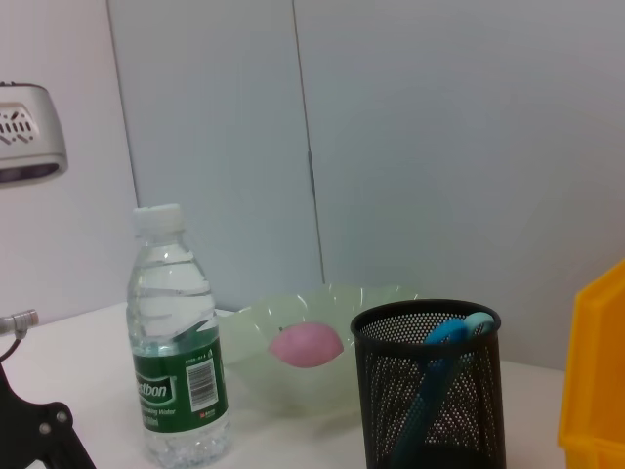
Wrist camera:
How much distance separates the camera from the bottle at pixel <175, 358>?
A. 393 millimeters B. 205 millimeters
A
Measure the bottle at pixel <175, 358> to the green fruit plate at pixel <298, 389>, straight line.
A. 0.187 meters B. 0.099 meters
B
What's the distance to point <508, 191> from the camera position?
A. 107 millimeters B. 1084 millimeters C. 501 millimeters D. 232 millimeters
C
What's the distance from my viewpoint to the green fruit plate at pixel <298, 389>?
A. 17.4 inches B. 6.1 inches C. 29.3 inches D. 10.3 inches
A
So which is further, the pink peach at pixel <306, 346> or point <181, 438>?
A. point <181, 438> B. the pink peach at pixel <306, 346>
B
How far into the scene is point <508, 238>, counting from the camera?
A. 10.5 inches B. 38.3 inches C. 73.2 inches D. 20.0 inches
D
